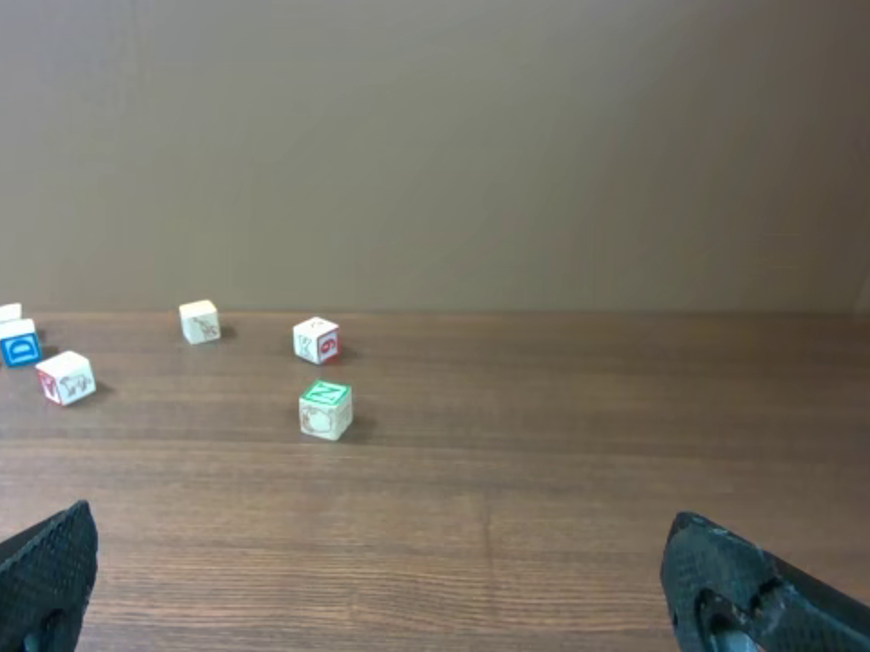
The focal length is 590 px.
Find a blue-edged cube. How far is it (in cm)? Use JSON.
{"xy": [17, 335], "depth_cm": 52.2}
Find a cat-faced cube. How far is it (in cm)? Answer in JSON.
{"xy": [66, 372], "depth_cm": 46.0}
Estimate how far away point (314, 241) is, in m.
0.605
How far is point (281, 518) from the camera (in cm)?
35.5
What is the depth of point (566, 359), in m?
0.536
